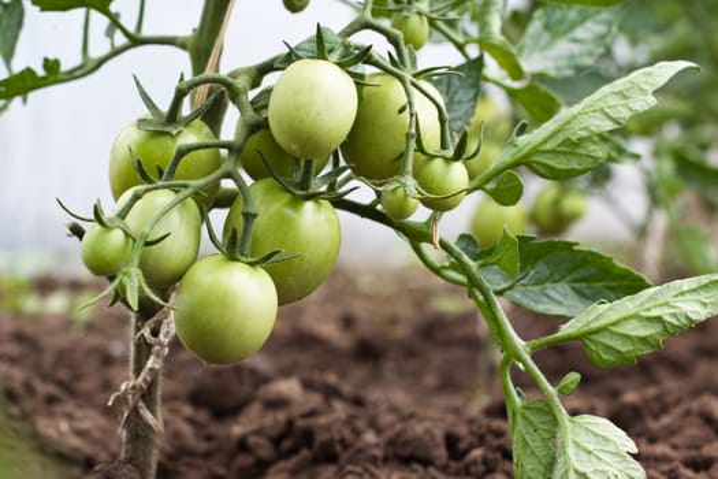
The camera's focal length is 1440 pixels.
Would you mind estimating how wide the large green tomato @ (290, 237) is? Roughly is fine.

Somewhere near 0.05 m.

The tomato cluster: how wide? Roughly is fine.

My estimate is 0.13 m.

Guess how far the large green tomato @ (290, 237) is from the lens. Roughly is fine.

That's 0.65 m.

Length of the tomato calyx @ (327, 51)? Roughly is fine.

Around 0.04 m, longest side.

